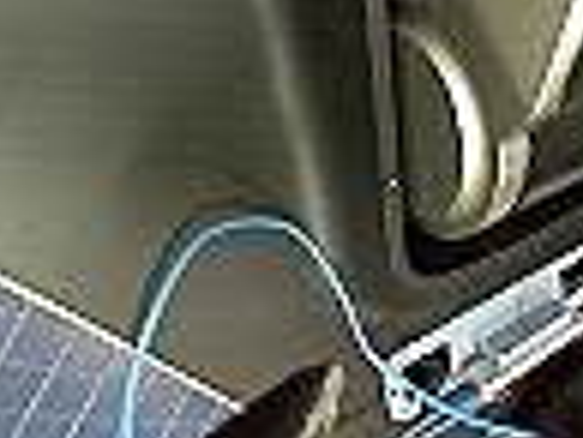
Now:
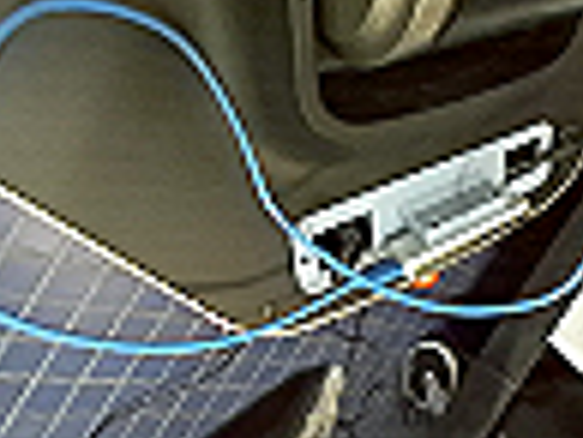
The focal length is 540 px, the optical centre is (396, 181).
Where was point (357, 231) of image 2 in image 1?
[438, 360]
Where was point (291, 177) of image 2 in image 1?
[379, 321]
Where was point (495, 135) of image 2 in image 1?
[551, 256]
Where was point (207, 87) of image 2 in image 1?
[314, 260]
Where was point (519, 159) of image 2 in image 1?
[576, 273]
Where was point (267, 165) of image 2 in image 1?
[362, 316]
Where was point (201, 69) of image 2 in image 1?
[312, 250]
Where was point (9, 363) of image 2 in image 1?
out of view
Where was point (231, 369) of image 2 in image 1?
out of view
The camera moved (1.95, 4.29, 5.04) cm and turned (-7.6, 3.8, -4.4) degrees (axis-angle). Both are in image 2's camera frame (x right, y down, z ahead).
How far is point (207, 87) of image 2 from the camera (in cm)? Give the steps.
In image 1: (314, 260)
Lens distortion: small
Corrected for the turn = (314, 260) rotated by (7.6, -3.8, 4.4) degrees = (275, 180)
Parallax in y = 180 − 87 = 93 px
Pixels from centre = 180 − 181 = -1 px
Depth = (focal length × move down − pixels from centre × move ahead) ÷ parallax = (540 × 4.29 − (-1) × 5.04) ÷ 93 = (2316.6 − (-5.04)) ÷ 93 = 2321.64 ÷ 93 = 25.0 cm
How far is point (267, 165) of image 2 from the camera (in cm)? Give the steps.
In image 1: (362, 316)
Lens distortion: small
Corrected for the turn = (362, 316) rotated by (7.6, -3.8, 4.4) degrees = (320, 238)
Parallax in y = 238 − 165 = 73 px
Pixels from centre = 238 − 181 = 57 px
Depth = (focal length × move down − pixels from centre × move ahead) ÷ parallax = (540 × 4.29 − 57 × 5.04) ÷ 73 = (2316.6 − 287.28) ÷ 73 = 2029.32 ÷ 73 = 27.8 cm
